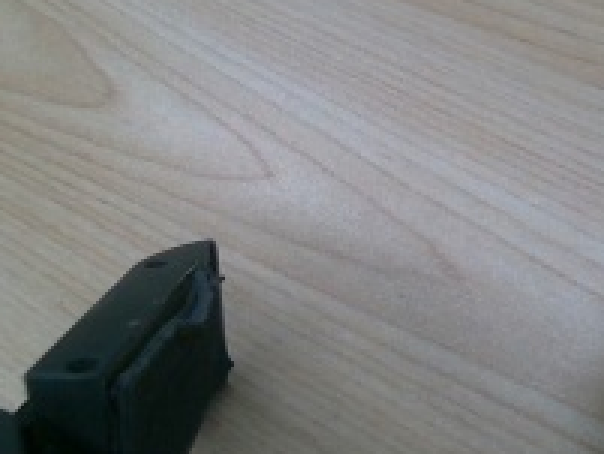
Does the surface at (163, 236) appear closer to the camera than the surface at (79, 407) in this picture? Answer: No
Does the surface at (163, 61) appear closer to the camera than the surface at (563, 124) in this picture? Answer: No
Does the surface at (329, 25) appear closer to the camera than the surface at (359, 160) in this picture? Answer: No
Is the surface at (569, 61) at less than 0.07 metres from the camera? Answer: No
